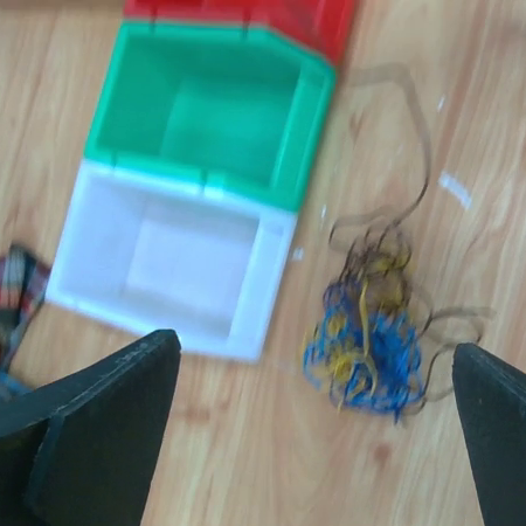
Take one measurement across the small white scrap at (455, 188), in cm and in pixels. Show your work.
Actual size ~ 3.2 cm
Opposite edges: (440, 175), (472, 204)
Size in pixels = sqrt((472 - 440)**2 + (204 - 175)**2) = 43 px
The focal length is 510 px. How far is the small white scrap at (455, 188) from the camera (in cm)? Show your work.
Depth = focal length * actual size / size in pixels = 510 * 3.2 / 43 = 38.0 cm
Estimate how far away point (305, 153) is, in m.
0.395
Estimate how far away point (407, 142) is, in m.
0.402
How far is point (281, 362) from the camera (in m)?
0.421
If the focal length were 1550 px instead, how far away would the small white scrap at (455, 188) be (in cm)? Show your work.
Depth = focal length * actual size / size in pixels = 1550 * 3.2 / 43 = 115.3 cm
